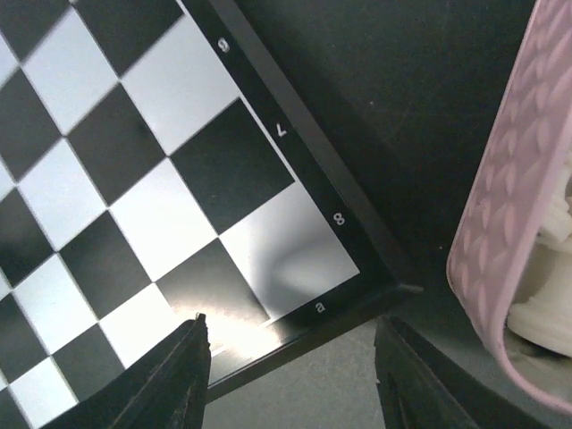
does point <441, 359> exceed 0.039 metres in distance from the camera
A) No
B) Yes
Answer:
B
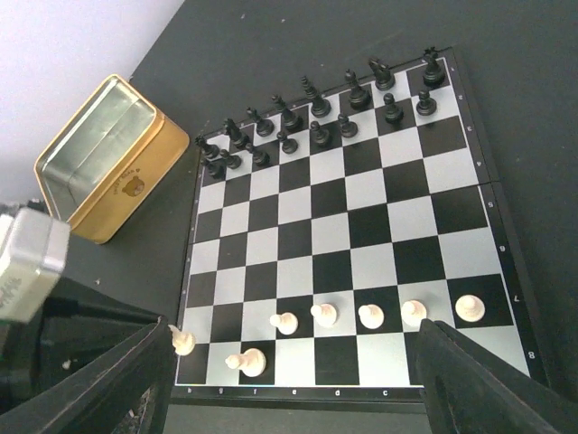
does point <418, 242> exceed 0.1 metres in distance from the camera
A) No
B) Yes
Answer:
B
